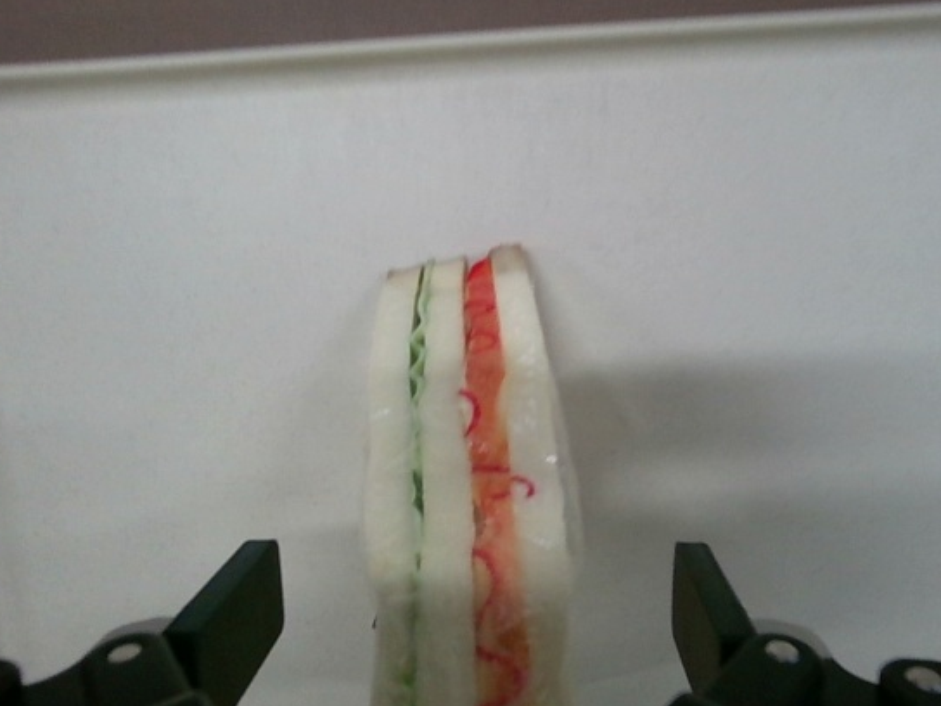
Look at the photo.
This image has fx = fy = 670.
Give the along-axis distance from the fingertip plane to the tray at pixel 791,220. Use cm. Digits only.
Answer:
7.3
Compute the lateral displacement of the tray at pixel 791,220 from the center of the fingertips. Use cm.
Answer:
right by 9.9
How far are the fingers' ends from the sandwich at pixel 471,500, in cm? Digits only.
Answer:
2.1
